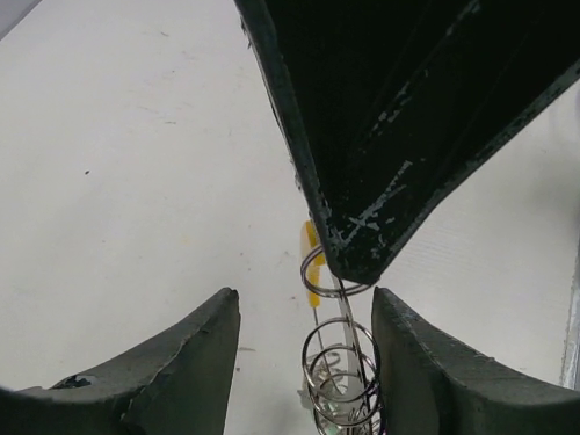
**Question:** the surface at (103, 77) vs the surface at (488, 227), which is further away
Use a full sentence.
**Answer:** When the surface at (103, 77) and the surface at (488, 227) are compared by camera distance, the farther is the surface at (103, 77).

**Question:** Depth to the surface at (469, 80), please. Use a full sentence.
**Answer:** The surface at (469, 80) lies at roughly 8.4 centimeters from the camera.

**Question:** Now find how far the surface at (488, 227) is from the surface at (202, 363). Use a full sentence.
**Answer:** The actual distance between the surface at (202, 363) and the surface at (488, 227) is close to 35.6 centimeters.

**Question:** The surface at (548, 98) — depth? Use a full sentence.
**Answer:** The camera is separated from the surface at (548, 98) by 8.1 centimeters.

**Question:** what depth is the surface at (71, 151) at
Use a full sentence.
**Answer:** The surface at (71, 151) appears at a camera distance of 48.9 centimeters.

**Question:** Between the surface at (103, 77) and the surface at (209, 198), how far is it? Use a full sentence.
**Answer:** Measured point to point, the surface at (209, 198) and the surface at (103, 77) are 22.9 centimeters apart.

